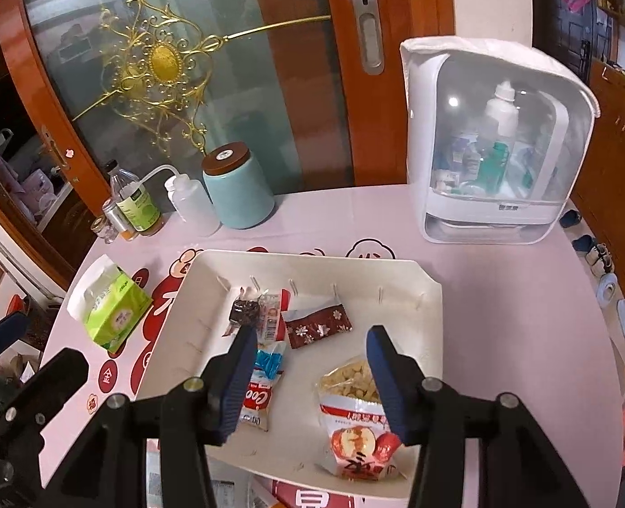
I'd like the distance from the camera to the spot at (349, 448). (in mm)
about 207 millimeters
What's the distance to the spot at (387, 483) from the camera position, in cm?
about 19 centimeters
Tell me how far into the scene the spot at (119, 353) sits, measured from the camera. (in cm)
about 38 centimeters
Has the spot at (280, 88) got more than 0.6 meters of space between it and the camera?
no
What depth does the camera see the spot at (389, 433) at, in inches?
about 8 inches
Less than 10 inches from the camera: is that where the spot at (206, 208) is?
no
